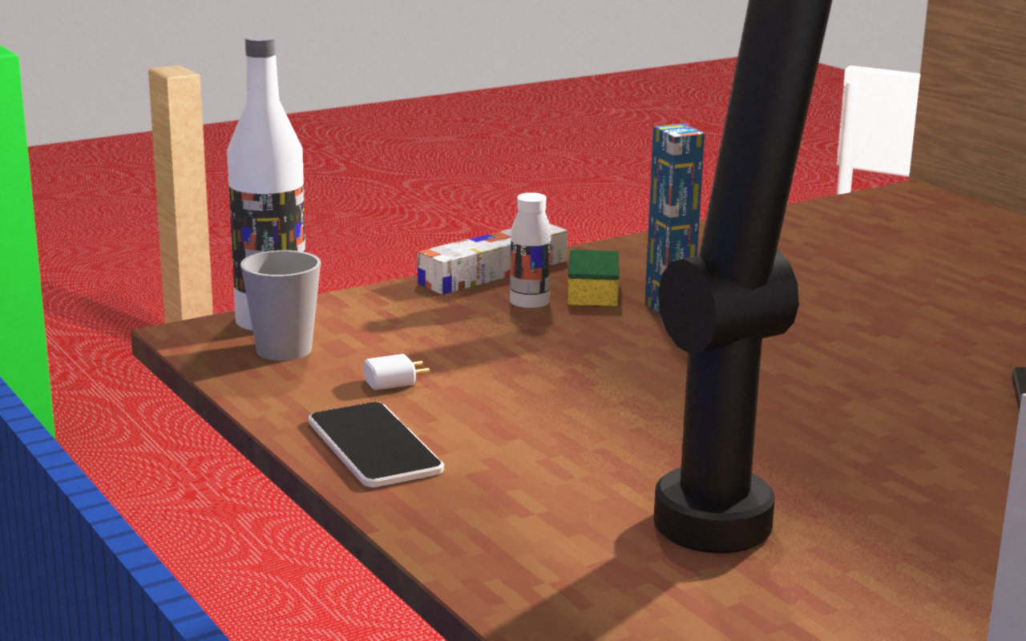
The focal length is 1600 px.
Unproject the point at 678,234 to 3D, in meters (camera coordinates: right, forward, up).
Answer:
(0.176, 1.697, 0.092)

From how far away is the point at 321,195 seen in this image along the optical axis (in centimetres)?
535.1

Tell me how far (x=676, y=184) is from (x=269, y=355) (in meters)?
0.46

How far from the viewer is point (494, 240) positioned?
1.84m

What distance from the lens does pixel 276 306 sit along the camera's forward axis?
156.7cm

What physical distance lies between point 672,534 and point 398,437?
0.28 meters

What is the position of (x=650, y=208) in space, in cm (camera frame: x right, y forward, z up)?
(14.8, 172.2, 12.1)

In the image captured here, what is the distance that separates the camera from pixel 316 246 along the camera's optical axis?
15.914 feet

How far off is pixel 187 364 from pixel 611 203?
381.6 centimetres

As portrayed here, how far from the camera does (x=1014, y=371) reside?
1.57 metres

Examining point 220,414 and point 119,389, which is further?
point 119,389

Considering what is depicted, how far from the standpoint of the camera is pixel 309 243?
192.06 inches

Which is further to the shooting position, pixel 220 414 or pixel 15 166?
pixel 15 166

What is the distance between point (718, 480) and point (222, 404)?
503mm

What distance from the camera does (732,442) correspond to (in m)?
1.23

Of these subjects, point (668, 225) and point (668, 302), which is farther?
point (668, 225)

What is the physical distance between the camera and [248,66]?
159.7 cm
